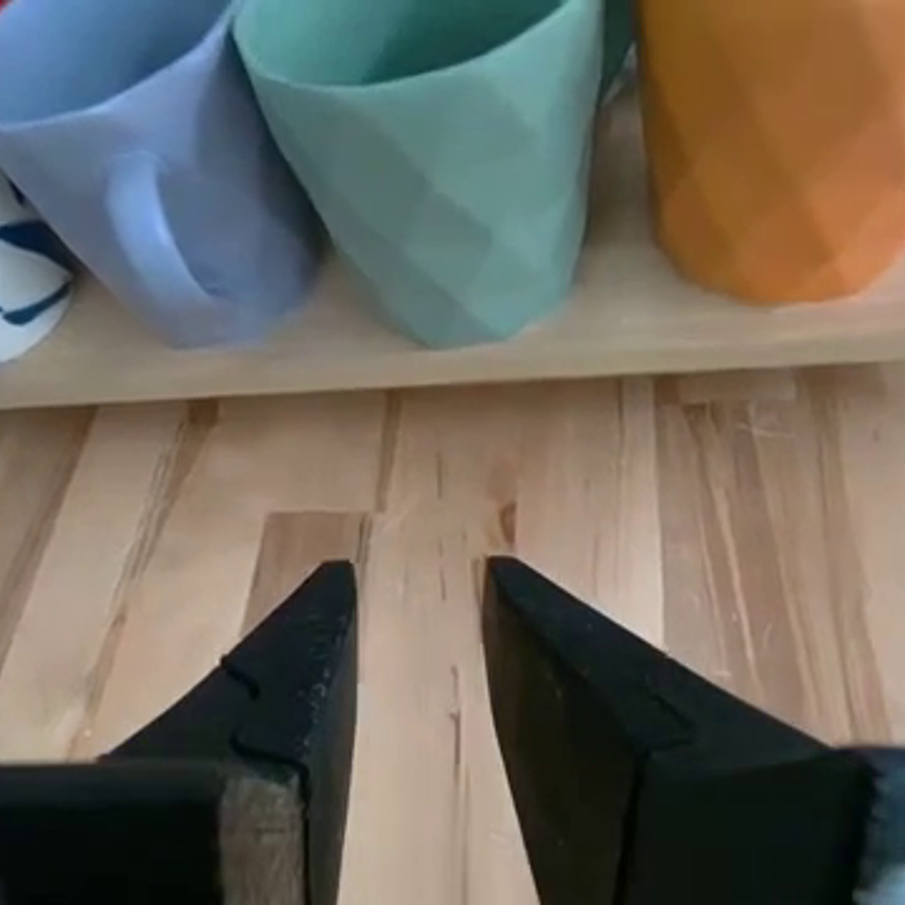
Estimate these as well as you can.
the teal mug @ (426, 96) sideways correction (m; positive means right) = 0.006
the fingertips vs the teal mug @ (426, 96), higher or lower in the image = lower
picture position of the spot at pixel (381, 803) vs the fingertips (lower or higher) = lower
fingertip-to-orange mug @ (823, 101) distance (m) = 0.144
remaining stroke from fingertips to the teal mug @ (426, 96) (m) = 0.093
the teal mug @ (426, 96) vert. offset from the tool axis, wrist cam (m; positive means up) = 0.066
